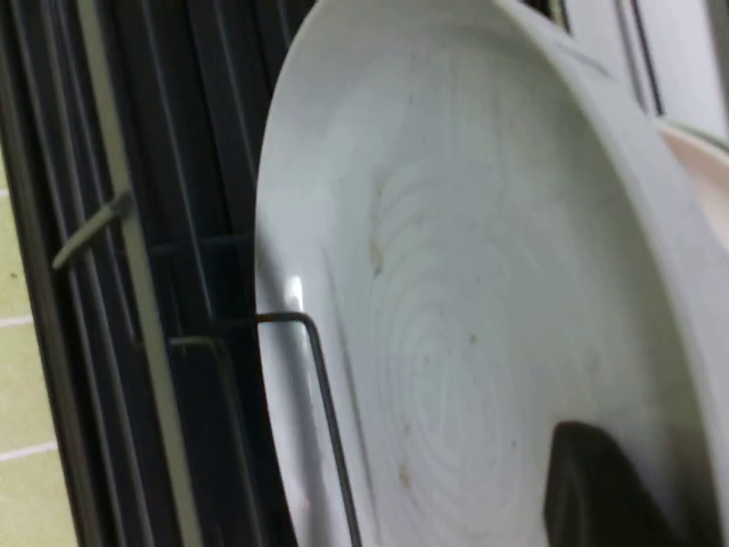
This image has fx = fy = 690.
Which has more distance from the camera: the spot at (x=244, y=21) or the spot at (x=648, y=81)?
A: the spot at (x=244, y=21)
B: the spot at (x=648, y=81)
Answer: B
I'd like the distance from the camera to the spot at (x=253, y=90).
A: 27.4 cm
B: 15.3 cm
C: 4.7 cm
D: 8.5 cm
Answer: A
Can you tell how far the spot at (x=286, y=429) is from the camera?
A: 33.1 cm
B: 15.1 cm
C: 22.3 cm
D: 10.2 cm
Answer: C
Determine whether the spot at (x=85, y=203) is positioned at a distance of less than 20 cm from the camera.
A: No
B: Yes
Answer: A
